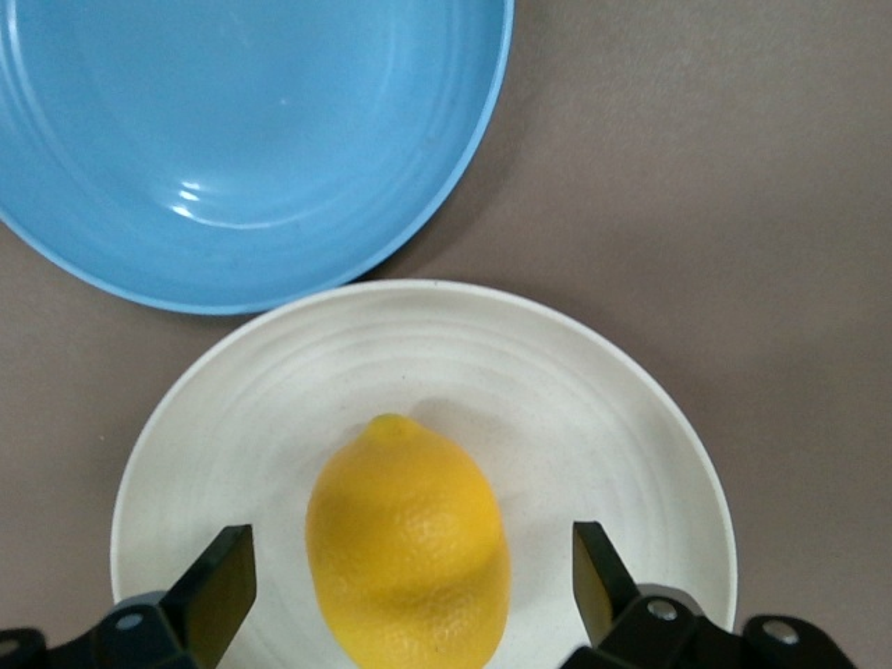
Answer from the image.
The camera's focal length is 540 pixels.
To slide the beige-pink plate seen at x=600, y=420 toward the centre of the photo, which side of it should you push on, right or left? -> right
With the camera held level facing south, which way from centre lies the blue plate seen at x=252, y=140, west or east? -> east
